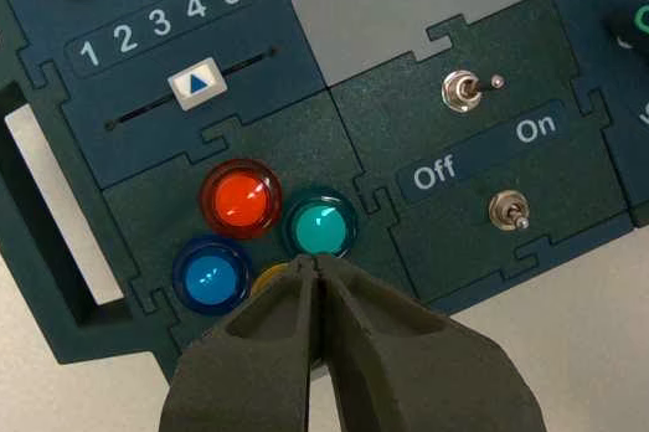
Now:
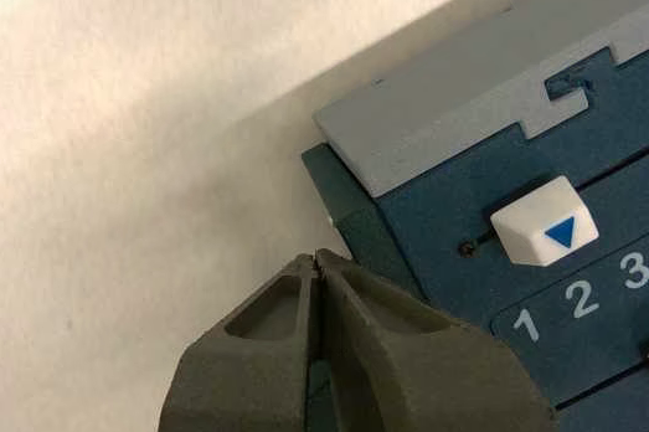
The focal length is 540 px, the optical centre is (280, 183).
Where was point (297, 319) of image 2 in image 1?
on the gripper
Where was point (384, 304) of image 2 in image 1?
on the gripper
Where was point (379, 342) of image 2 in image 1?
on the gripper
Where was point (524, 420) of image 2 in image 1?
on the gripper
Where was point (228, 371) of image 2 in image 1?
on the gripper
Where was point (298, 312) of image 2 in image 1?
on the gripper
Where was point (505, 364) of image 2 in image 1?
on the gripper
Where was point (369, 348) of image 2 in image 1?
on the gripper
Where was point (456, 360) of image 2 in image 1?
on the gripper
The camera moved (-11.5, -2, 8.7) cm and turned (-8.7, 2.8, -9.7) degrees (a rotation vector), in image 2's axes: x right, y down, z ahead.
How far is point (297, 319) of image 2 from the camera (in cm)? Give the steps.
Match in image 1: it moves with the camera, so can't triangulate
Depth by eye ≈ 9.8 cm
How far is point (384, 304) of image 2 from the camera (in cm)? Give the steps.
Match in image 1: it moves with the camera, so can't triangulate
Depth by eye ≈ 10.2 cm
